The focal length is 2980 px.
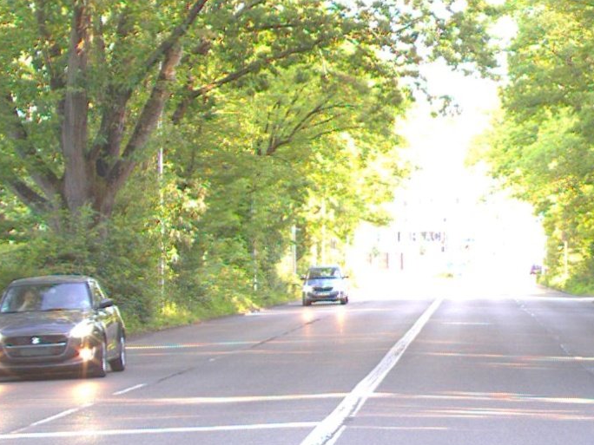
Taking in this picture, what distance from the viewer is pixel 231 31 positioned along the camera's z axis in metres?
79.5

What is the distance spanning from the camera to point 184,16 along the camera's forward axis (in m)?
66.5

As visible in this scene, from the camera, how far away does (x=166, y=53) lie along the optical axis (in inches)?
2650

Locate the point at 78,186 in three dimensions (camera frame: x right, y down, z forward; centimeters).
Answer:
(-502, -83, 6890)

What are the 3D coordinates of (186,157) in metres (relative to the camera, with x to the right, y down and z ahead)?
(-2.92, -1.70, 78.93)

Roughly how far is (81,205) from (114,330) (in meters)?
26.7

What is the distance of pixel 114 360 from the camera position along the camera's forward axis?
42477 millimetres

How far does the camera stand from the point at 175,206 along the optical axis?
71073 millimetres

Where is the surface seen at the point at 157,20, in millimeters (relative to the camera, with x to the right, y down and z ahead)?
(-3238, -4688, 69869)

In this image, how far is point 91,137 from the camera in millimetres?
68211

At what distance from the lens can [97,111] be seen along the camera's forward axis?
223ft

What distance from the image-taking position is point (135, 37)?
68478mm

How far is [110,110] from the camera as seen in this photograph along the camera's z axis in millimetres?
68070
